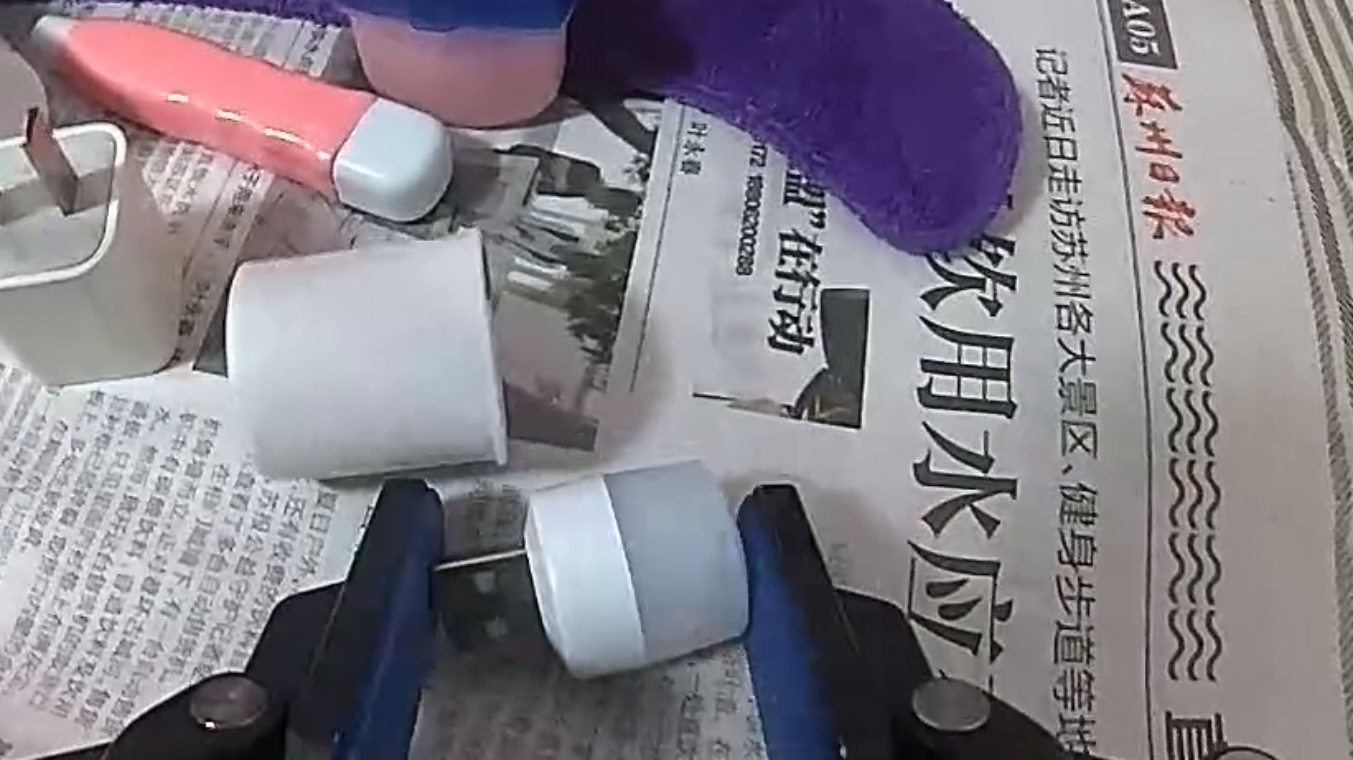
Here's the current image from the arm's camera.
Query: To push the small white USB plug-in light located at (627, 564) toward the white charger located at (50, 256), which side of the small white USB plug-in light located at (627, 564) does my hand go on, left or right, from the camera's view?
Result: Right.
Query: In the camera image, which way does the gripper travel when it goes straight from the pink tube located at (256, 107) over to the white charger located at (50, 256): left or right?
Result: Left.
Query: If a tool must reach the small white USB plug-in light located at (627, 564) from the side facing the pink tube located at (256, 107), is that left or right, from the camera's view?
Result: Left.
